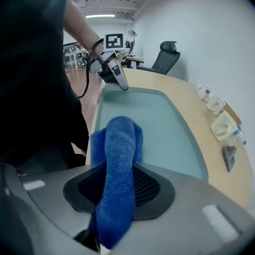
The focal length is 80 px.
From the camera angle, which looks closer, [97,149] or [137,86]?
[97,149]

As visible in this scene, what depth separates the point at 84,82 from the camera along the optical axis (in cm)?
186.9

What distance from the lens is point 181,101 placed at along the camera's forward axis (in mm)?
311

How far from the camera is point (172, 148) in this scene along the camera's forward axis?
16.5cm

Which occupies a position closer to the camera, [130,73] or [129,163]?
[129,163]

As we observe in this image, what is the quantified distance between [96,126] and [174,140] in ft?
0.618

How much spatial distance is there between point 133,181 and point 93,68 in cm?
32.0

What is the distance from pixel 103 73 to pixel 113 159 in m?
0.296

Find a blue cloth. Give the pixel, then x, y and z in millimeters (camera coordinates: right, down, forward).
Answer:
[121,148], at (-8, 28, 100)

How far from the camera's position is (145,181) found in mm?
71

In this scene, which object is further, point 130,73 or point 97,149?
point 130,73

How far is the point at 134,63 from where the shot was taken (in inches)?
74.69

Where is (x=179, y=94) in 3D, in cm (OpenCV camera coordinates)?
(28.9, -17.8, 36.0)

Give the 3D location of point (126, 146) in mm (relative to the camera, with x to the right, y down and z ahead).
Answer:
(-1, 26, 103)

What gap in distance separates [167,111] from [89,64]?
31.2 centimetres

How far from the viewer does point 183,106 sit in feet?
0.946

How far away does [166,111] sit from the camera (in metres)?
0.238

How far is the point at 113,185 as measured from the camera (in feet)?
0.255
